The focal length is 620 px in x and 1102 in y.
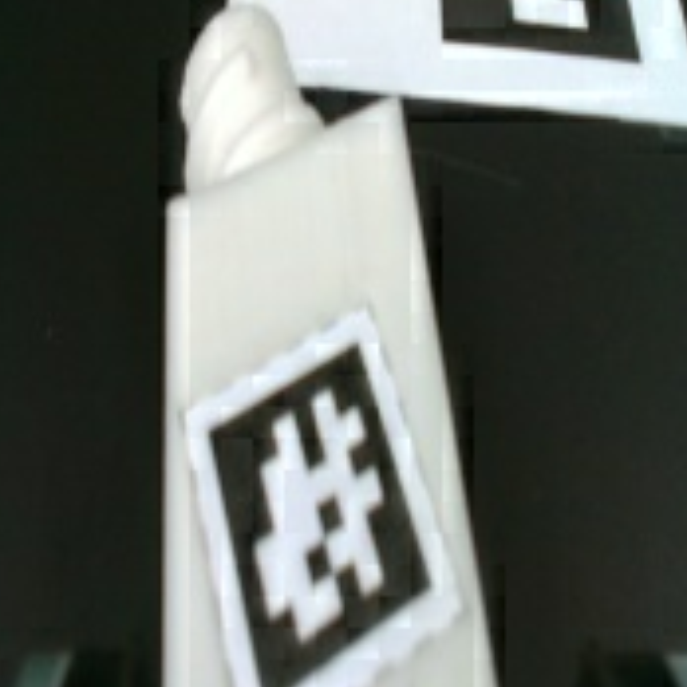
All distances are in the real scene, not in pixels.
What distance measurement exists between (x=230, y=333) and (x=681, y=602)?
8.1cm

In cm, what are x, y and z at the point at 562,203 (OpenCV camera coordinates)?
(4.7, -1.7, 13.6)

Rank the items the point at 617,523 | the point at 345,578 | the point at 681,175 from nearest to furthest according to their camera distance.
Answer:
the point at 345,578
the point at 617,523
the point at 681,175

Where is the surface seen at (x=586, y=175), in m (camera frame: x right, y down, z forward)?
(0.053, -0.021, 0.139)

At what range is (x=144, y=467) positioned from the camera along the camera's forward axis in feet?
0.357

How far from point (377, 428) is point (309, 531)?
11 millimetres

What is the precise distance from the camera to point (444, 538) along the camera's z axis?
2.77 inches

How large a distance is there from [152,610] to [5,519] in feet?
0.090

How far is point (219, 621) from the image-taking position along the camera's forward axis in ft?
0.216

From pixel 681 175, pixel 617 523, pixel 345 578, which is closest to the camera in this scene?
pixel 345 578

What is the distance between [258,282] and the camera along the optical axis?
81 mm

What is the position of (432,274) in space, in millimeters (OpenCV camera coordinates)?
(18, -8, 127)

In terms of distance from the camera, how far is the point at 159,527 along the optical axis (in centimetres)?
10.5

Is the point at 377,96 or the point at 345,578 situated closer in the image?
the point at 345,578

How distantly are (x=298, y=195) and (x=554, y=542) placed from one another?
0.058 m

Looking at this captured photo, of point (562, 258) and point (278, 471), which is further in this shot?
point (562, 258)

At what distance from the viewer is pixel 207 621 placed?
66mm

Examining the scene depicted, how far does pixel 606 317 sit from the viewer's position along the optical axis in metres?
0.126

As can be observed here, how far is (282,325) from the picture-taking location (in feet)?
0.259

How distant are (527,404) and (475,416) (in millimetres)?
10

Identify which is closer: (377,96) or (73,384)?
(73,384)

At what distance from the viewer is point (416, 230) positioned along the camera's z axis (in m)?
0.086
